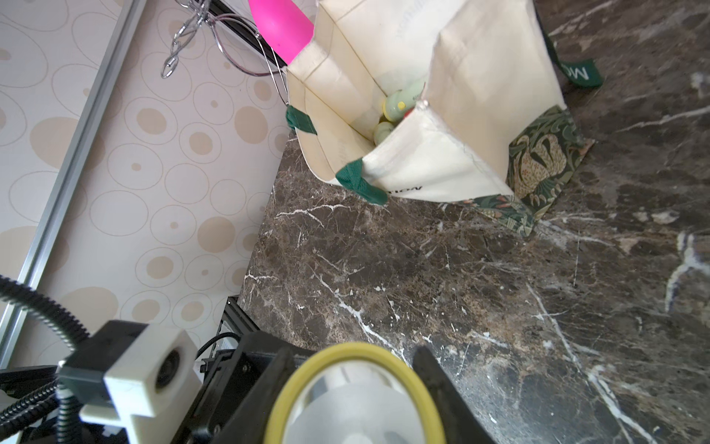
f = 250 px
Along the camera's viewing axis, the spot at pixel <615, 175> is 271 mm out.
Between the spot at pixel <381, 162> and the spot at pixel <327, 207>, the nearer to the camera turns out to be the spot at pixel <381, 162>.
In camera coordinates, the spot at pixel <100, 393> has a depth of 122 mm.
Of the spot at pixel <387, 64> and the spot at pixel <83, 352>, the one farther from the camera is the spot at pixel <387, 64>.
Seen from the camera, the spot at pixel <387, 123> lies at a depth of 470 mm.
